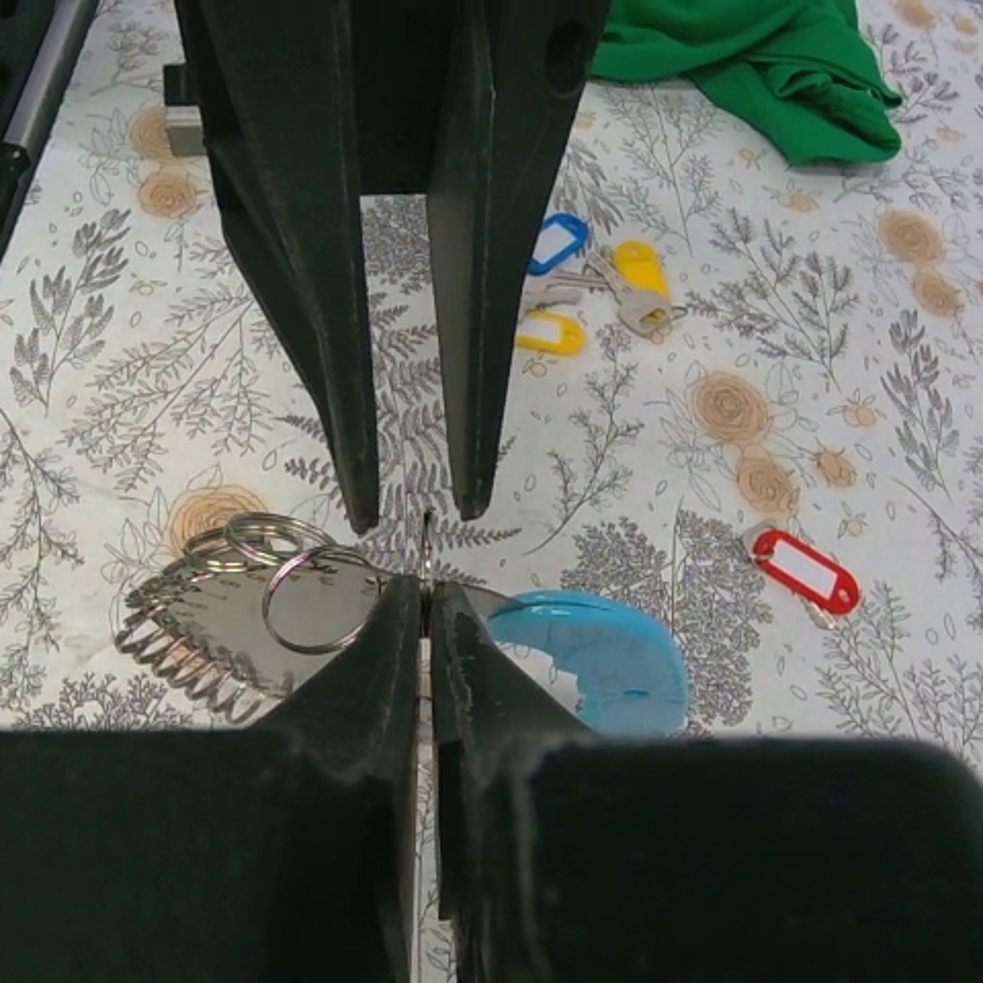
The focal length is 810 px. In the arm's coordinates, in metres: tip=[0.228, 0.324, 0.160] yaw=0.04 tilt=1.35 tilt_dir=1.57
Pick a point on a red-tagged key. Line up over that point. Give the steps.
Red-tagged key: pixel (781, 553)
Spot straight below the gripper: (362, 745)
Error right in the image ≈ 0.174 m
Error up in the image ≈ 0.083 m
Image right, in the arm's axes = (cos(yaw), sin(yaw)) = (cos(0.04), sin(0.04)) = (0.999, 0.040)
Image up, in the arm's axes = (-sin(yaw), cos(yaw)) = (-0.040, 0.999)
Move = error right × image right + error up × image up = 0.174 × (0.999, 0.040) + 0.083 × (-0.040, 0.999) = (0.171, 0.090) m
New position = tip + move = (0.228, 0.324) + (0.171, 0.090) = (0.399, 0.414) m
Length of the move = √(0.171² + 0.090²) = 0.193 m
Already lined up (within 0.02 m)? 0.193 ≥ 0.02, so no
